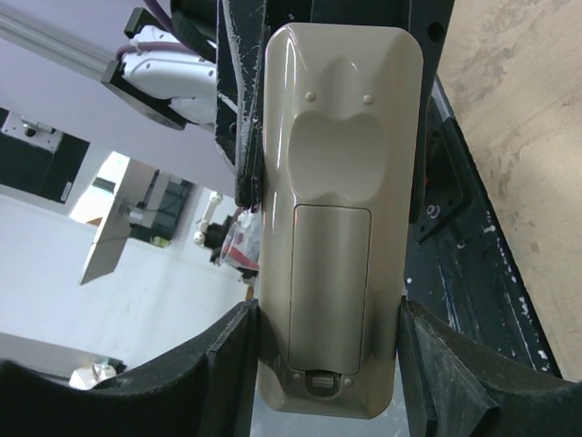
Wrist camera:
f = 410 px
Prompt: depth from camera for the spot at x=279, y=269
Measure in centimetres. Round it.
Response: approximately 13 centimetres

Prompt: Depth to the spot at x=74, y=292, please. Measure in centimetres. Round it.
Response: approximately 265 centimetres

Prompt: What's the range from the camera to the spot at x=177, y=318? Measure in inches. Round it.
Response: approximately 110 inches

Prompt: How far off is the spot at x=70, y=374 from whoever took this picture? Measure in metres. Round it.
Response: approximately 2.47 metres

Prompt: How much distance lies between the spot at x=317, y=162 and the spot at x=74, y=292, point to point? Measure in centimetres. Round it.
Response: approximately 289 centimetres

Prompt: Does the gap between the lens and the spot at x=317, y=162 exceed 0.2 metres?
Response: nope

